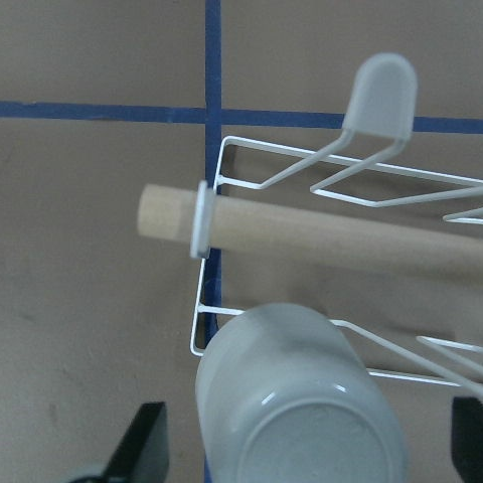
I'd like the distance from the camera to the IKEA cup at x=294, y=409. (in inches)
5.2 inches
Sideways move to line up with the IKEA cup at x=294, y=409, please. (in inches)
0.2 inches left
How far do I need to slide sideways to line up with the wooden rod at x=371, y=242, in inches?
0.5 inches right
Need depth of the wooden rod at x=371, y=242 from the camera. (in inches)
4.7 inches
